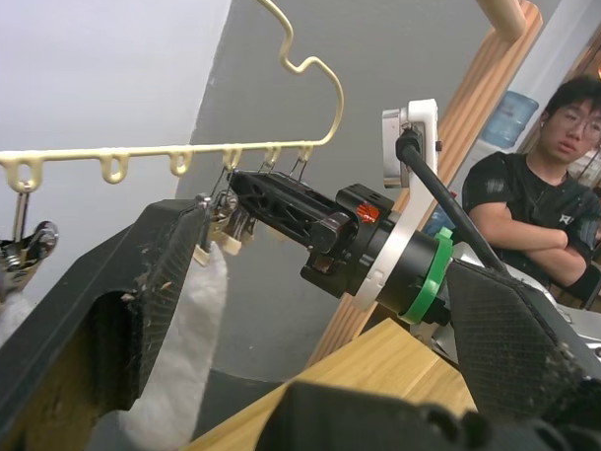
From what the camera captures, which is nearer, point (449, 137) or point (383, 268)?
point (383, 268)

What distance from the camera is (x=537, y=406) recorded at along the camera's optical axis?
0.068 m

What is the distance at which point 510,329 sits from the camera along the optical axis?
0.251 ft

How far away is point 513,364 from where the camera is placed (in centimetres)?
7.5

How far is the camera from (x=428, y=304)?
0.188m

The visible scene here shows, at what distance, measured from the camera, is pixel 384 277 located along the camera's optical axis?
18.8 centimetres

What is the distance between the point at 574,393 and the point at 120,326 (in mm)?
75

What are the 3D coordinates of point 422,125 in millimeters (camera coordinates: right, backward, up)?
(59, -186, 48)

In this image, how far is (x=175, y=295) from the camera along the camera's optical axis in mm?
80

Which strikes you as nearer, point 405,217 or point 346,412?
point 346,412

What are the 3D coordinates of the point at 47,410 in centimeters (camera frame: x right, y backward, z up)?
(-3.7, -5.6, -2.7)

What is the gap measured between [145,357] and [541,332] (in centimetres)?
7.1

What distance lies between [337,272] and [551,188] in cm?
110.6

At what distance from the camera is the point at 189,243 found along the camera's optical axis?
0.086 meters

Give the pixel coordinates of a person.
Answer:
(540,187)

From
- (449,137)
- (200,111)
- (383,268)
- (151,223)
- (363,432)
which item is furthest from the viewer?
(200,111)

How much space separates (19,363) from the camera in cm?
5.5

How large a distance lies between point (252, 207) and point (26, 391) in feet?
0.500
